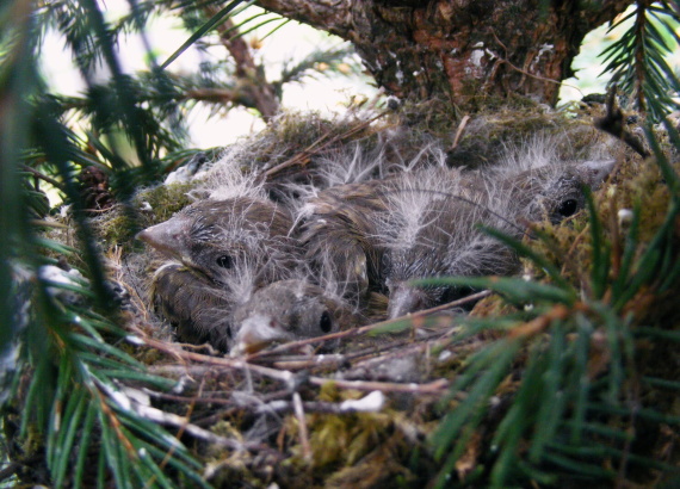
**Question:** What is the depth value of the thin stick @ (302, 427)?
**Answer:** It's 17.7 cm away.

